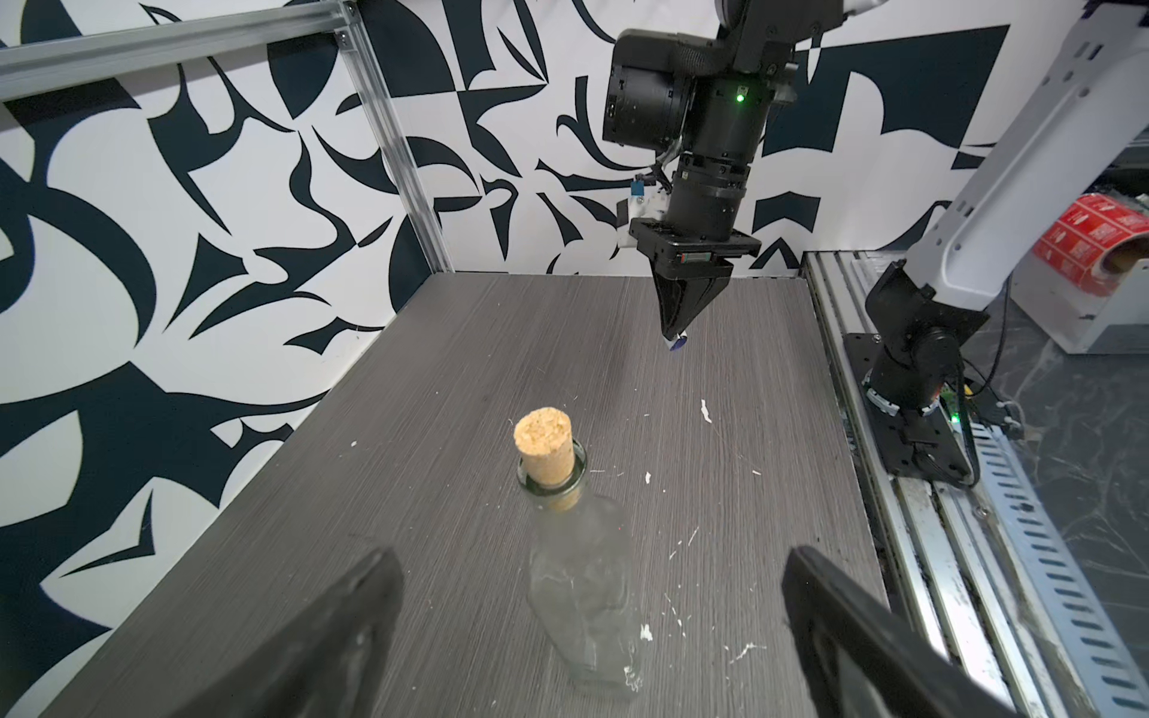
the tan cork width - 1.9 cm.
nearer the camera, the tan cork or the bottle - The tan cork.
